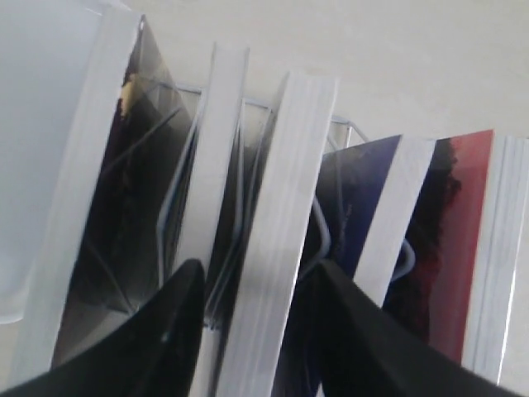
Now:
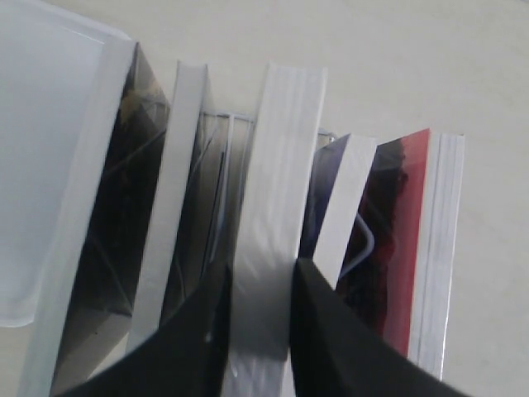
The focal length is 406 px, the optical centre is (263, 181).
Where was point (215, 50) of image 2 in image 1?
[224, 26]
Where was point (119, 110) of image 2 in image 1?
[120, 100]
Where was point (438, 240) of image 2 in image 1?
[498, 263]
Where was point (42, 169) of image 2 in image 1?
[32, 154]
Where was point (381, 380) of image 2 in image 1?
on the gripper
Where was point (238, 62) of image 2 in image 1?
[249, 40]
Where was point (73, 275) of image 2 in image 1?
[62, 304]
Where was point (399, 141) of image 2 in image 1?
[447, 142]
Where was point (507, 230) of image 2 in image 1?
out of view
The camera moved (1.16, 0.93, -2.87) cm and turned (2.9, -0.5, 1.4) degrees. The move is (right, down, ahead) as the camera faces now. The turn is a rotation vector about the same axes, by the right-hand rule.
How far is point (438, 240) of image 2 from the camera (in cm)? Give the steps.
In image 1: (498, 263)
Lens distortion: small
With the camera's turn undone = (498, 263) rotated by (-2.9, 0.5, -1.4) degrees = (508, 279)
Disparity in x = 508 - 438 = 70 px
Pixels from centre = 508 - 263 = 245 px
Depth = (focal length * move right - pixels from centre * move ahead) / disparity = (406 * 1.16 - 245 * (-2.87)) / 70 = (470.96 - (-703.15)) / 70 = 1174.11 / 70 = 16.8 cm
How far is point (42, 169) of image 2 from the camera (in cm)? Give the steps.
In image 1: (32, 154)
Lens distortion: small
With the camera's turn undone = (32, 154) rotated by (-2.9, 0.5, -1.4) degrees = (37, 180)
Disparity in y = 180 - 169 = 11 px
Pixels from centre = 180 - 181 = -1 px
Depth = (focal length * move down - pixels from centre * move ahead) / disparity = (406 * 0.93 - (-1) * (-2.87)) / 11 = (377.58 - 2.87) / 11 = 374.71 / 11 = 34.1 cm
